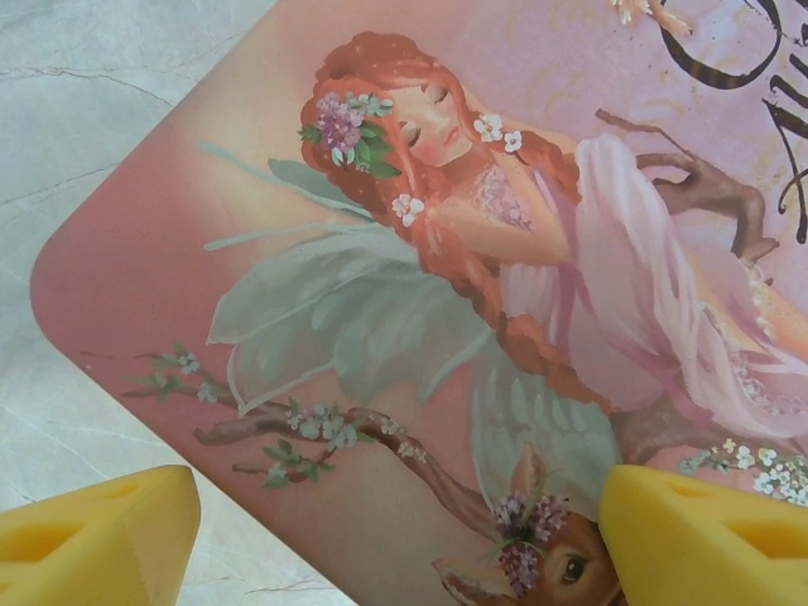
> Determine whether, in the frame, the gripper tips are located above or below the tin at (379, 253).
The gripper tips appear below the tin at (379, 253) in the frame.
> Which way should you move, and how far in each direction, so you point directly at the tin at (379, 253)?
0.4 centimeters left and 3.6 centimeters up to line up with the tin at (379, 253).
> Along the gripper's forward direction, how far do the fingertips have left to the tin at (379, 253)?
3.2 centimeters from the fingertips.
